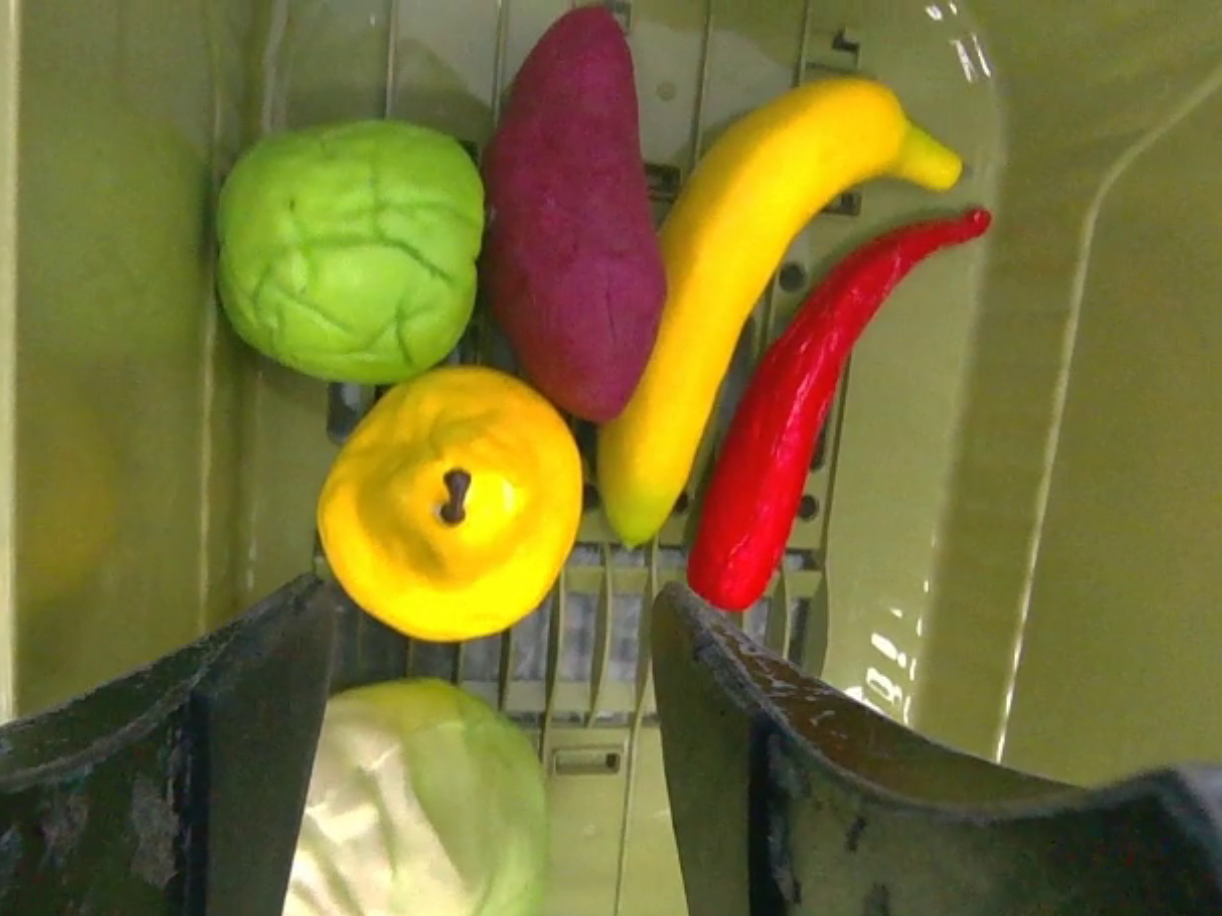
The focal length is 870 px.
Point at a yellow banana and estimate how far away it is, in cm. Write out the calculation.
Pixel: (826, 139)
Opposite edges: (599, 437), (892, 95)
Size in the image = √((892 − 599)² + (437 − 95)²) = 450 px
Actual size ≈ 13.1 cm
Depth = focal length × actual size ÷ size in the image = 870 × 13.1 ÷ 450 = 25.3 cm
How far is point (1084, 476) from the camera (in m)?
0.259
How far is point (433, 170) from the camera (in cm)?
20.1
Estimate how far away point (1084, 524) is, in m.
0.258
